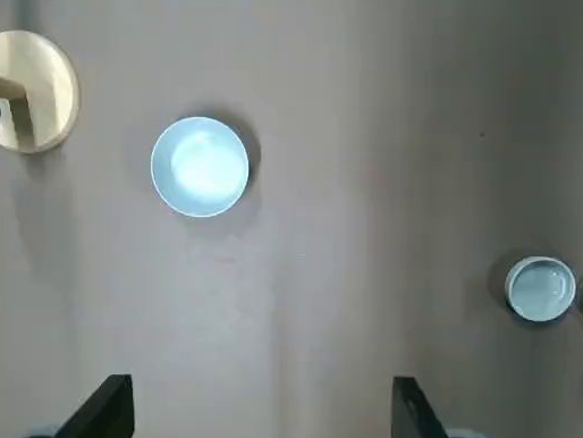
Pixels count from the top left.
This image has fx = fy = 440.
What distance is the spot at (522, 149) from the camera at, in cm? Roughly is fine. 56 cm
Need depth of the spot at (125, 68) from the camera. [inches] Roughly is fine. 22 in
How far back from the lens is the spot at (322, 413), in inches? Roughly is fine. 24 in
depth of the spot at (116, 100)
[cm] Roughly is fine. 57 cm
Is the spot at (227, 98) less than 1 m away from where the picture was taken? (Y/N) Y
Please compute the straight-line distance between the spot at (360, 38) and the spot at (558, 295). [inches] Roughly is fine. 16 in
